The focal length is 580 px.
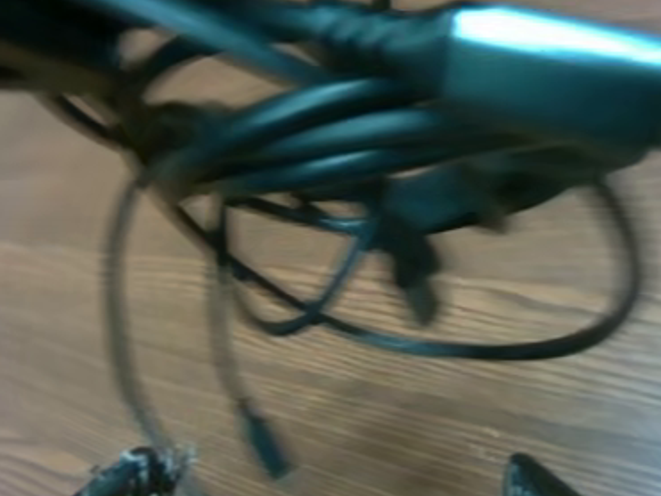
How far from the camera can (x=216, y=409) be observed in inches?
14.35

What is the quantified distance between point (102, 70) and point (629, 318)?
0.26 meters

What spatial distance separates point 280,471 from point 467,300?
0.465 ft

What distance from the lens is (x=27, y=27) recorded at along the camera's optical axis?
0.09 meters

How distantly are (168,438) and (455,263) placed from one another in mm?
213

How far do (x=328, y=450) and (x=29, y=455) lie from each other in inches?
9.82

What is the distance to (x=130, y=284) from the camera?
48.3cm

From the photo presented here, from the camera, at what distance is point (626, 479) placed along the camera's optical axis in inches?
9.38

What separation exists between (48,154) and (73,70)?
703 millimetres

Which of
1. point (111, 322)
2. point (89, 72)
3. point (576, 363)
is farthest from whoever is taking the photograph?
point (111, 322)

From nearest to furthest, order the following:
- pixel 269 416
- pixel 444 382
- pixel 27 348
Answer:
pixel 444 382, pixel 269 416, pixel 27 348

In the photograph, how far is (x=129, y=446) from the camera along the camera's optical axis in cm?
38.0

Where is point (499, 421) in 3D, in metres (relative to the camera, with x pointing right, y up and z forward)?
(0.083, -0.085, 0.277)

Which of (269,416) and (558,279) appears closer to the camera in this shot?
(558,279)

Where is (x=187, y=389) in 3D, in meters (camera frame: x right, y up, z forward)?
(-0.095, -0.095, 0.386)

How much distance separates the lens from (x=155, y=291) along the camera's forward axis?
0.46 metres

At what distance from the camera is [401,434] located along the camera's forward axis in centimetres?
29.7

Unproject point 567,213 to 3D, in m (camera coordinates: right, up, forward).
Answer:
(0.136, 0.020, 0.328)

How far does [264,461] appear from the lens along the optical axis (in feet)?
1.07

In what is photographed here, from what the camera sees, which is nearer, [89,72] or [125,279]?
[89,72]

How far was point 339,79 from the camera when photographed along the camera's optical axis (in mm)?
88

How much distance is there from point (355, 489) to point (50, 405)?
0.27m

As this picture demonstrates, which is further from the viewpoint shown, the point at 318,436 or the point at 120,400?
the point at 120,400
